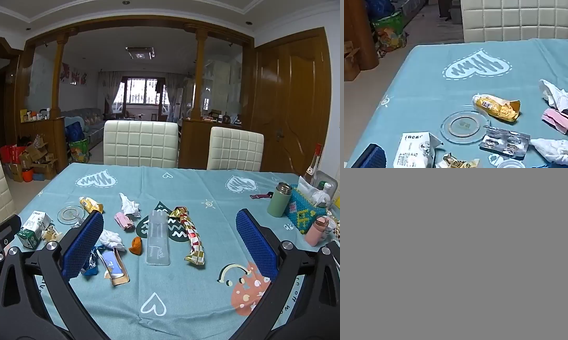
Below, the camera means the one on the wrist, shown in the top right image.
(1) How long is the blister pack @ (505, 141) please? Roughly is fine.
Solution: Roughly 7 centimetres.
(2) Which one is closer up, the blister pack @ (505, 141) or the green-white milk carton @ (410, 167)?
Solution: The green-white milk carton.
